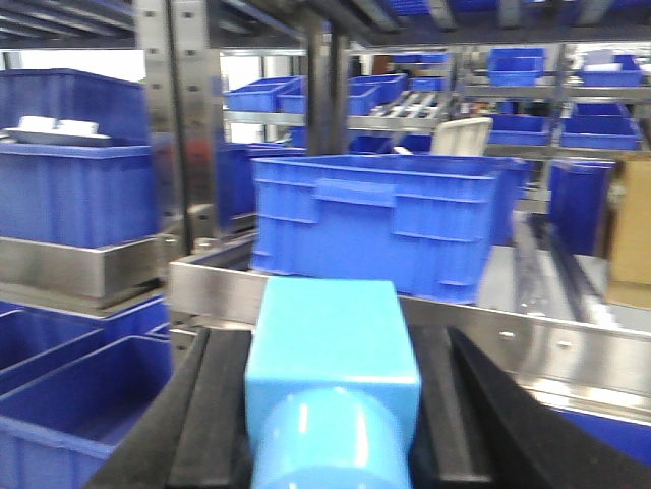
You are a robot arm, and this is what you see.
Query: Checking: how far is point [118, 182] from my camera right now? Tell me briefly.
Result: 0.779 m, roughly.
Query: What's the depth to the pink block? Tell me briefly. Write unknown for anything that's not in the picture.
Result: unknown
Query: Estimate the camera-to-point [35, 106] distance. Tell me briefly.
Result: Maybe 0.956 m.
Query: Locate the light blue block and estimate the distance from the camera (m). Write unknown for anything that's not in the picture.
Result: [331, 331], 0.099 m
